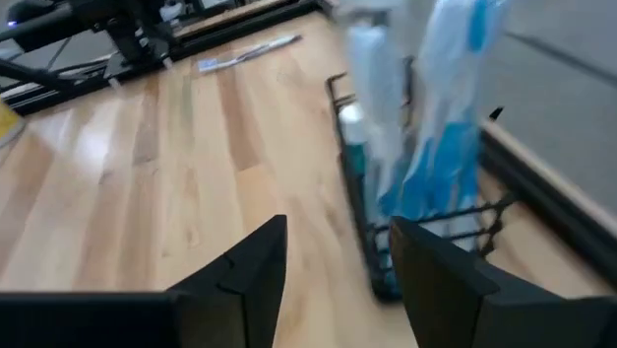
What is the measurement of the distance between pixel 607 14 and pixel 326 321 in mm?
2594

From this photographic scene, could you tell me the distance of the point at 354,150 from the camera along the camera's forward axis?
22.7 cm

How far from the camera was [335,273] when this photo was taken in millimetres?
257

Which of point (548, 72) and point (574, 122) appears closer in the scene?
point (574, 122)

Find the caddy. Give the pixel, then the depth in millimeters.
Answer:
(376, 261), 235 millimeters

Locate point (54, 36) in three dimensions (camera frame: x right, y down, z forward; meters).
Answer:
(-0.689, -0.371, 0.857)

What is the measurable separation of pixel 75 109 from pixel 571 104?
186.9 cm

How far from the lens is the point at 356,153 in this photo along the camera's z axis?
226 mm

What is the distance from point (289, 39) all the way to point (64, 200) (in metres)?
0.418

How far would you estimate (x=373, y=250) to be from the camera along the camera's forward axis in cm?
23.7

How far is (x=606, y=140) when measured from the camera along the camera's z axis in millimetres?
1282

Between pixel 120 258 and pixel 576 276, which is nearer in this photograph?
pixel 576 276

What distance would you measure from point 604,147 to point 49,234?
173.8cm

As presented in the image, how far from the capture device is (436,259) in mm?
73

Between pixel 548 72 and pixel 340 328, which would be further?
pixel 548 72

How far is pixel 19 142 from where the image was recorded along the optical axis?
53.3cm

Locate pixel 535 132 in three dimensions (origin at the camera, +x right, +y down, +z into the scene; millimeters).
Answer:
(996, -181, 1388)

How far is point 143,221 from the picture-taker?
34.4 centimetres
